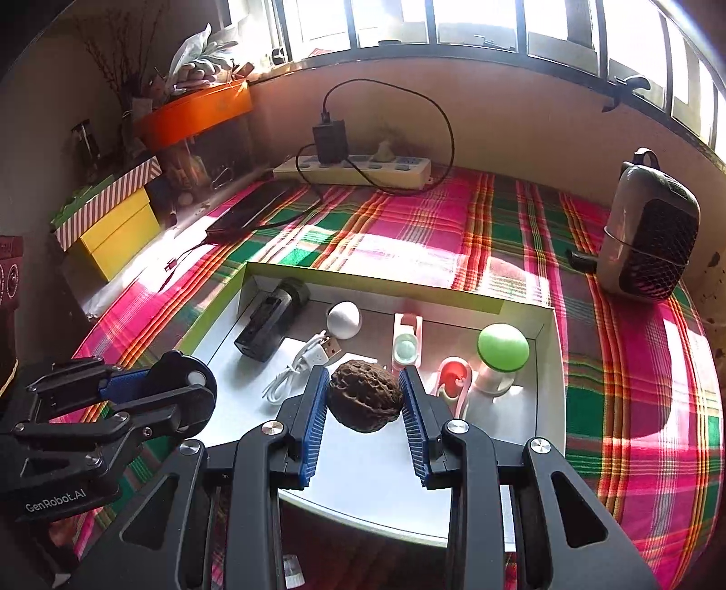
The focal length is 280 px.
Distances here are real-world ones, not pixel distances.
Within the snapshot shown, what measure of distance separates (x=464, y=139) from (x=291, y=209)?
304 mm

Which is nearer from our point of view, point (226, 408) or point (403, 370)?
point (403, 370)

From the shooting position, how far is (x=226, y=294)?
0.682 feet

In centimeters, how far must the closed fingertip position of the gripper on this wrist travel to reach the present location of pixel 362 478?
6.1

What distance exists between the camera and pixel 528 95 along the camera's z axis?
10.83 inches

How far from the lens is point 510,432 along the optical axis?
0.139 metres

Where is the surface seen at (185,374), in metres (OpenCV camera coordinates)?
(-0.090, 0.036, 0.121)

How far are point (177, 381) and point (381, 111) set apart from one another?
1.598ft

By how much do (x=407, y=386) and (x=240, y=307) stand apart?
0.580 feet

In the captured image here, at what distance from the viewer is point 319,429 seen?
9.0 cm

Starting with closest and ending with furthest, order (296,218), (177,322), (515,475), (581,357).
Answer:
(515,475) → (581,357) → (177,322) → (296,218)

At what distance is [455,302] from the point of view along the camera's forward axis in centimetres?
18.1

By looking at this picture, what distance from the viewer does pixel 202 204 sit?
0.445 m

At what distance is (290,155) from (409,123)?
27.2 cm

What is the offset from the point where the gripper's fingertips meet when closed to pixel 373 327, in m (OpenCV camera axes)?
(0.008, -0.019, 0.075)

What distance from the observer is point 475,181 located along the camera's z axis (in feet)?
1.230

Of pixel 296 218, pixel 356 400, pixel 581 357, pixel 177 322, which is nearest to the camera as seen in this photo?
pixel 356 400

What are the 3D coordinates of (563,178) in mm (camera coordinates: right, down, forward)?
(338, -211, 338)

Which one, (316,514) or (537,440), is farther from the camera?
(316,514)

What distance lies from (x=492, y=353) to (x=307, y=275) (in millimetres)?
144

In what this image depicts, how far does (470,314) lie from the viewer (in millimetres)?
183

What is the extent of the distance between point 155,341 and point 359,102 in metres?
0.479

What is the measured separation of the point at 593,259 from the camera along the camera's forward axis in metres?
0.221

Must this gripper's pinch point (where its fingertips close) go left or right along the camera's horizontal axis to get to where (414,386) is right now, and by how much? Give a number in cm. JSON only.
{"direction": "right", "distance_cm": 1.9}

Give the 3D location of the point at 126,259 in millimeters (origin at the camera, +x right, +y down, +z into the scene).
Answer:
(-402, -78, 350)

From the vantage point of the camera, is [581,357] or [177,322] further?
[177,322]

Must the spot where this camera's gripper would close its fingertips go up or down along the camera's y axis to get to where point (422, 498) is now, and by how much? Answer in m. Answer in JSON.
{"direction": "down", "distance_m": 0.068}
